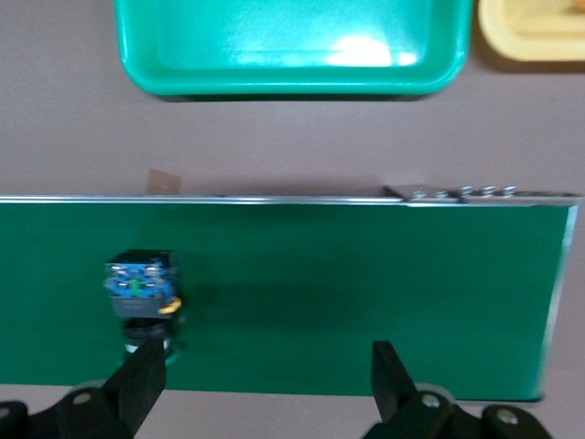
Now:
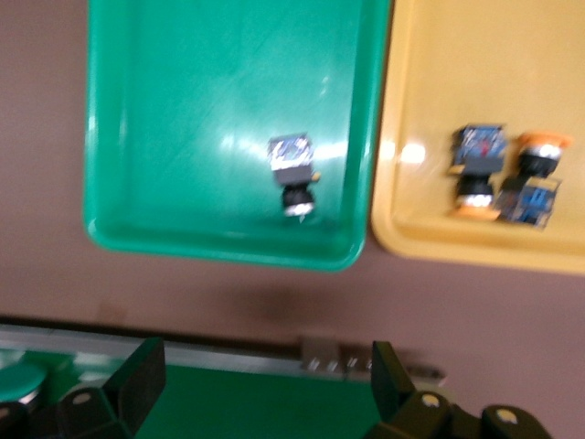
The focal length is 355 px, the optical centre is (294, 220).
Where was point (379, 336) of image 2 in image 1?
[478, 177]
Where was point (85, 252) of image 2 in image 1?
[124, 110]
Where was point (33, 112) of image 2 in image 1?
out of view
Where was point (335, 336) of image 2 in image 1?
[426, 181]
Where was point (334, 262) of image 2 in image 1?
[429, 79]
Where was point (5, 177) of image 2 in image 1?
[15, 24]
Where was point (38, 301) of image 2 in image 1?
[80, 175]
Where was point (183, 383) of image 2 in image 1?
[267, 227]
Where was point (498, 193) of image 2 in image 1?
out of view
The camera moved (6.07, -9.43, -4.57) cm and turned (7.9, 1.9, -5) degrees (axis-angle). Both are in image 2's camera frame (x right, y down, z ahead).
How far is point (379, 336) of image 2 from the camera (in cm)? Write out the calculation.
Match in image 1: (478, 177)
Lens distortion: small
With the camera's turn undone = (478, 177) rotated by (-7.9, -1.9, 5) degrees = (463, 242)
Disparity in y = 242 - 336 = -94 px
Pixels from centre = 242 - 220 = 22 px
Depth = (focal length × move down - pixels from centre × move ahead) / disparity = (355 × (-9.43) - 22 × (-4.57)) / (-94) = (-3347.65 - (-100.54)) / (-94) = -3247.11 / (-94) = 34.5 cm
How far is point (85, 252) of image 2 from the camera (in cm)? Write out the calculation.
Match in image 1: (124, 110)
Lens distortion: small
With the camera's turn undone = (124, 110) rotated by (-7.9, -1.9, 5) degrees = (124, 146)
Disparity in y = 146 - 252 = -106 px
Pixels from centre = 146 - 220 = -74 px
Depth = (focal length × move down - pixels from centre × move ahead) / disparity = (355 × (-9.43) - (-74) × (-4.57)) / (-106) = (-3347.65 - 338.18) / (-106) = -3685.83 / (-106) = 34.8 cm
